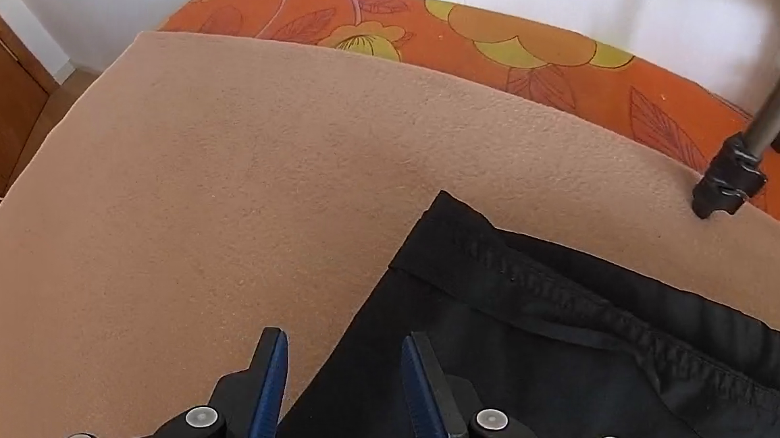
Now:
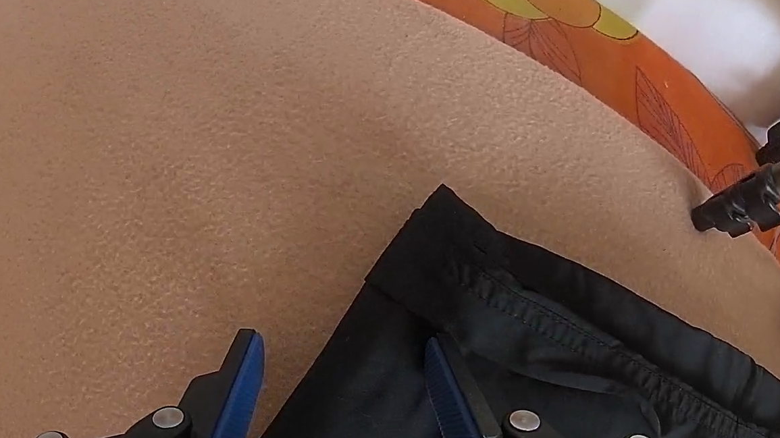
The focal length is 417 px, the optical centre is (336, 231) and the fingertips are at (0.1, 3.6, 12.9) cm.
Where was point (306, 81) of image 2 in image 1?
[353, 141]
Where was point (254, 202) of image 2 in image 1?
[312, 228]
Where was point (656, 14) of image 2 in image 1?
[644, 35]
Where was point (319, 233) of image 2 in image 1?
[358, 244]
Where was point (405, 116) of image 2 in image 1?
[424, 158]
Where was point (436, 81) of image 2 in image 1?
[448, 130]
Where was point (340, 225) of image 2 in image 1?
[373, 238]
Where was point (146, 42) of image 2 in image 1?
[234, 122]
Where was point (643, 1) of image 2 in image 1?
[630, 26]
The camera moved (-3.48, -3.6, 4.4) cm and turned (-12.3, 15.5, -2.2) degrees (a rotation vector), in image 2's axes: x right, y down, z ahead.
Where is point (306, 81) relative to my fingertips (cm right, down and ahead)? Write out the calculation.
In image 1: (353, 141)
Lens distortion: small
With the camera's turn undone = (353, 141) rotated by (12.3, -15.5, 2.2) degrees = (241, 35)
Disparity in x = 241 - 306 = -65 px
Pixels from centre = 241 - 336 = -95 px
Depth = (focal length * move right - pixels from centre * move ahead) / disparity = (417 * (-3.48) - (-95) * 4.4) / (-65) = (-1451.16 - (-418)) / (-65) = -1033.16 / (-65) = 15.9 cm
Right of the camera ~ -1.2 cm
Down from the camera ~ -6.0 cm
From the fingertips = (right, down, depth) - fingertips = (-1.2, -6.0, 15.9) - (0.1, 3.6, 12.9) = (-1.3, -9.6, 3.0) cm
Would the fingertips close on that exact spot? no
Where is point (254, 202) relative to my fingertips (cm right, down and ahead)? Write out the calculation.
In image 1: (312, 228)
Lens distortion: small
With the camera's turn undone = (312, 228) rotated by (12.3, -15.5, 2.2) degrees = (193, 130)
Disparity in y = 130 - 202 = -72 px
Pixels from centre = 130 - 231 = -101 px
Depth = (focal length * move down - pixels from centre * move ahead) / disparity = (417 * (-3.6) - (-101) * 4.4) / (-72) = (-1501.2 - (-444.4)) / (-72) = -1056.8 / (-72) = 14.7 cm
Right of the camera = (x - centre x) * depth / focal length = (254 - 336) * 14.7 / 417 = -2.9 cm
Down from the camera = (y - centre y) * depth / focal length = (202 - 231) * 14.7 / 417 = -1.0 cm
From the fingertips = (right, down, depth) - fingertips = (-2.9, -1.0, 14.7) - (0.1, 3.6, 12.9) = (-3.0, -4.6, 1.8) cm
Would the fingertips close on that exact spot? no
